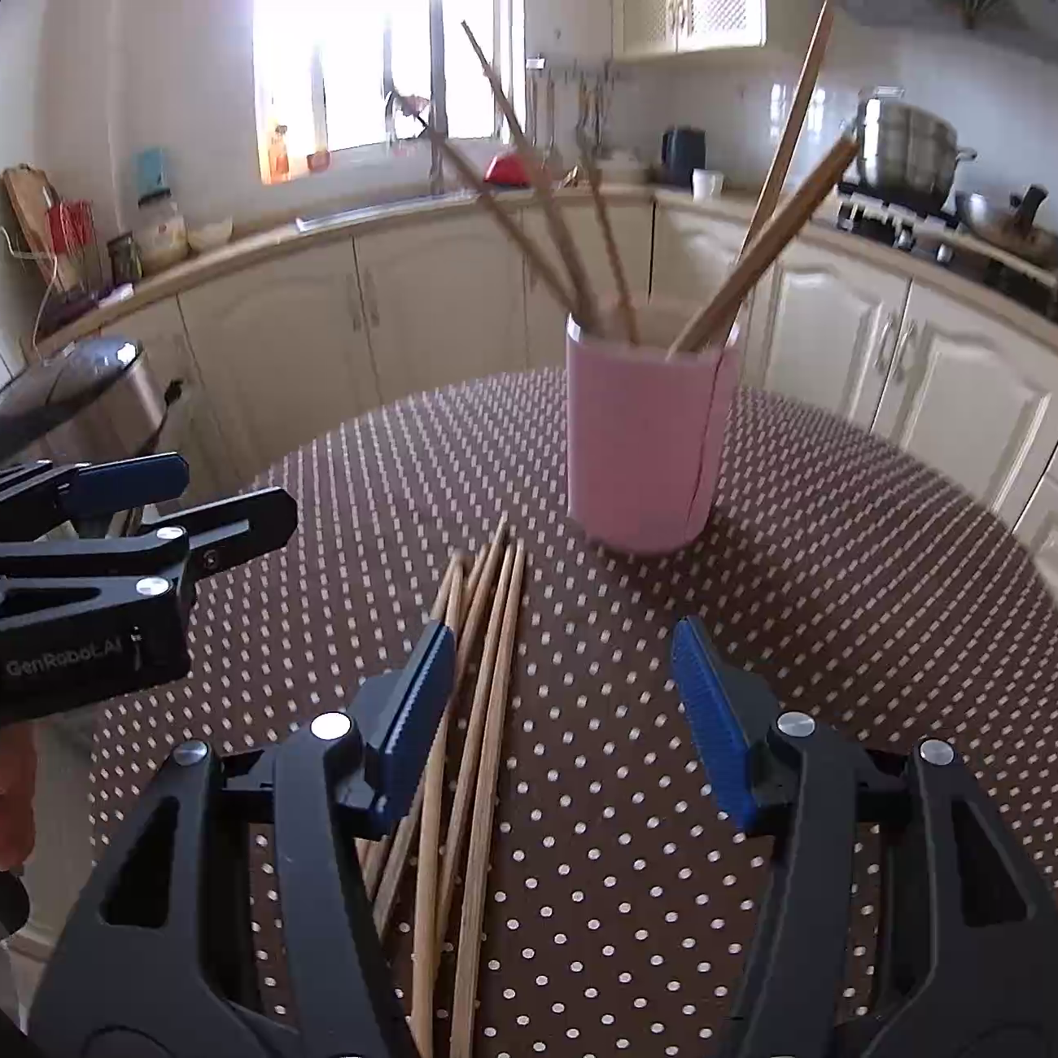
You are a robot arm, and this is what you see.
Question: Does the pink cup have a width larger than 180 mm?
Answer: No.

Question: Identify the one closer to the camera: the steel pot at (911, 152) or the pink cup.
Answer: The pink cup is in front.

